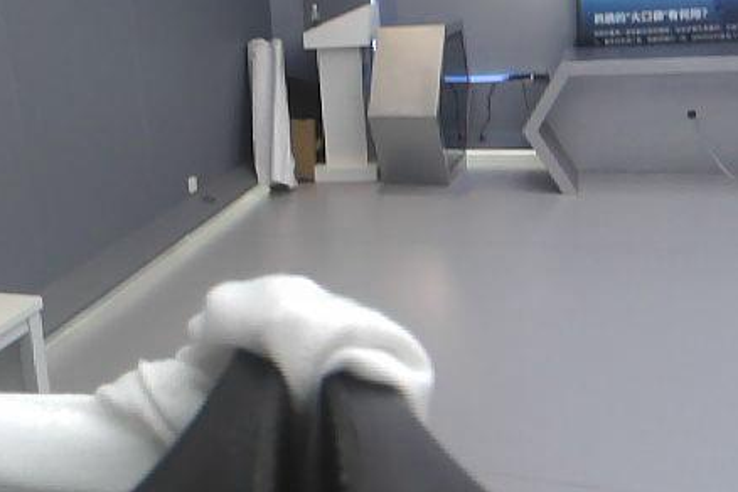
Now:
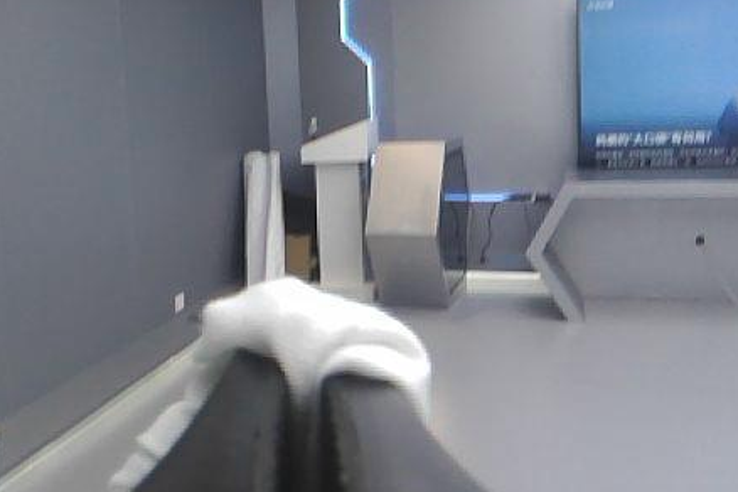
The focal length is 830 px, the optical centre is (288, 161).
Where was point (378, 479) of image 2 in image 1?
on the gripper
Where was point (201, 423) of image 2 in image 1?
on the gripper
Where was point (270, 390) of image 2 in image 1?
on the gripper
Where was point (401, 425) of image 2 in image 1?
on the gripper
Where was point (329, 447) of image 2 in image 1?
on the gripper
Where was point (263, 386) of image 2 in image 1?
on the gripper
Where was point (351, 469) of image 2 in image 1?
on the gripper
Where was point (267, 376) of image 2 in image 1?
on the gripper
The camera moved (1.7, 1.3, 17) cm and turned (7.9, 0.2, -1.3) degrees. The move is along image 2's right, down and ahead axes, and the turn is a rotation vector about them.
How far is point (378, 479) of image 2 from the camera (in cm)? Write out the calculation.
In image 1: it moves with the camera, so can't triangulate
Depth ≈ 7.8 cm
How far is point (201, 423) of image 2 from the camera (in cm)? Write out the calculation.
In image 1: it moves with the camera, so can't triangulate
Depth ≈ 9.0 cm
